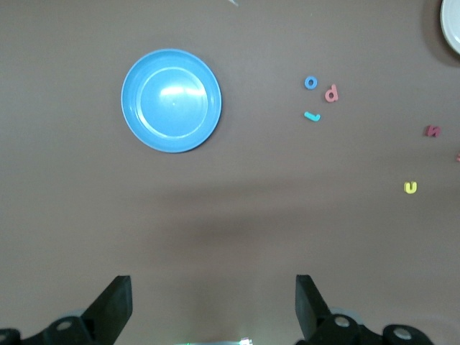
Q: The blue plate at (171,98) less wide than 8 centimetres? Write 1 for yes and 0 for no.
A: 0
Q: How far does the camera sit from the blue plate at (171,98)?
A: 56.5 centimetres
